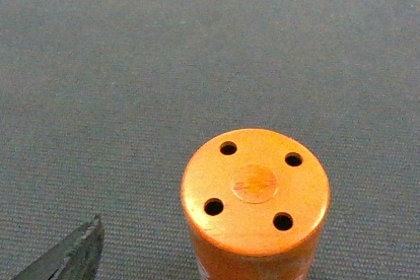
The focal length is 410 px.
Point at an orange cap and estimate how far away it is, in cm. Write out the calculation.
Pixel: (257, 230)
Edges: (182, 207), (314, 249)
Size in the image = sqrt((314 - 182)^2 + (249 - 207)^2) = 139 px
Physical size ≈ 4.1 cm
Distance = focal length * physical size / size in the image = 410 * 4.1 / 139 = 12.1 cm
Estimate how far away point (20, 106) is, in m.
0.269
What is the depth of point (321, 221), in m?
0.114
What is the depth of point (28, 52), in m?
0.310
